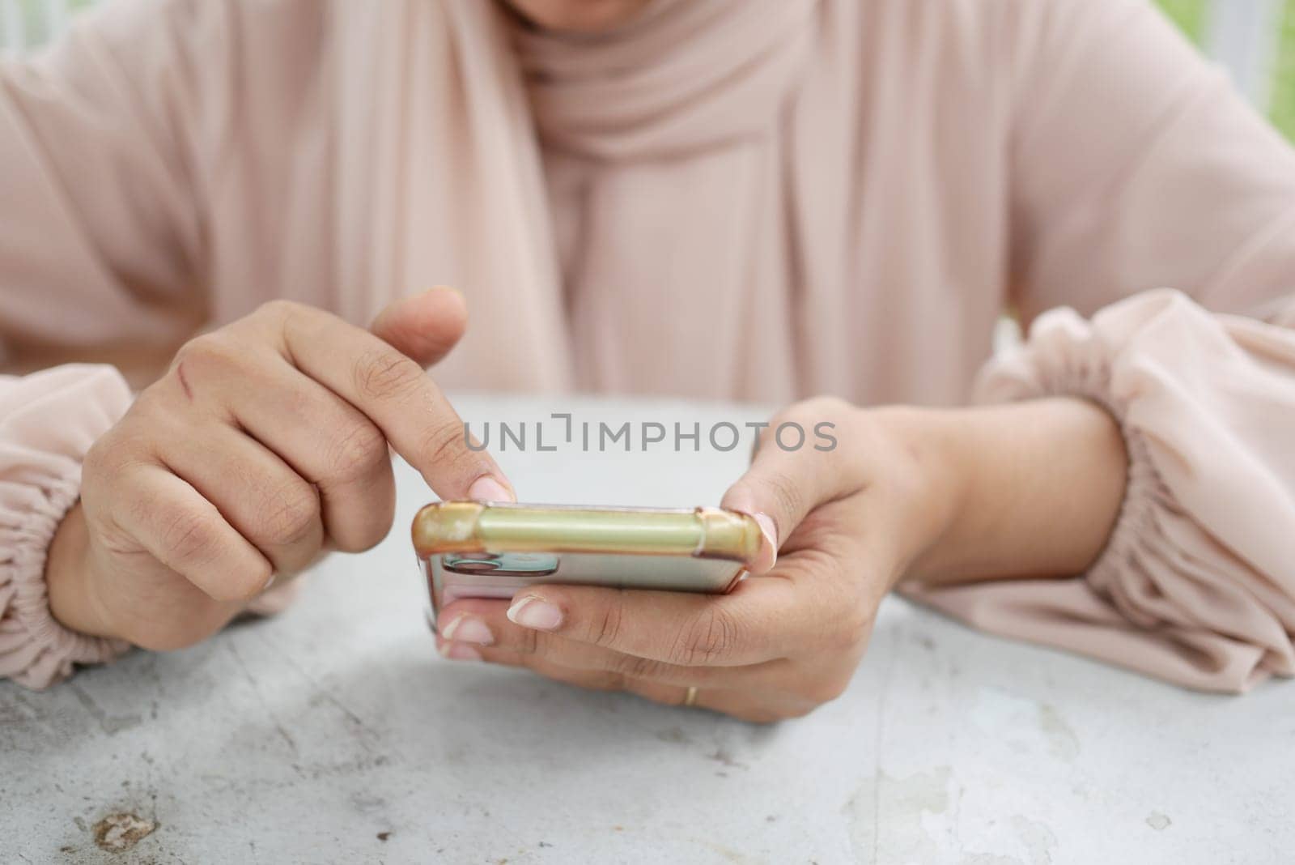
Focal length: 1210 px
**What distance separates the smartphone from the camera, in cm?**
27.3

